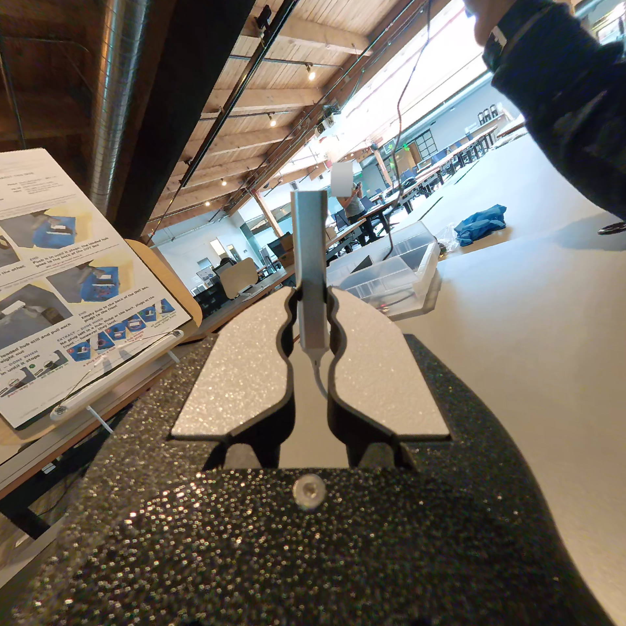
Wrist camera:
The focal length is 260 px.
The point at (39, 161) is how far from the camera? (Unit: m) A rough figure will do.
Looks like 0.50 metres.
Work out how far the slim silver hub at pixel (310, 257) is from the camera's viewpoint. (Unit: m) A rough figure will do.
It's about 0.13 metres away.
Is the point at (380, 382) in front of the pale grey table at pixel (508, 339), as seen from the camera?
Yes.
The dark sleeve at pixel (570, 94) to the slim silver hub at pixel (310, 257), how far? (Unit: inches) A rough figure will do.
That's roughly 15 inches.
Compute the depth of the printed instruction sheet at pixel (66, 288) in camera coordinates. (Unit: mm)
Close to 452 millimetres.
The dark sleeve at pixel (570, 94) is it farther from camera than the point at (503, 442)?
Yes.
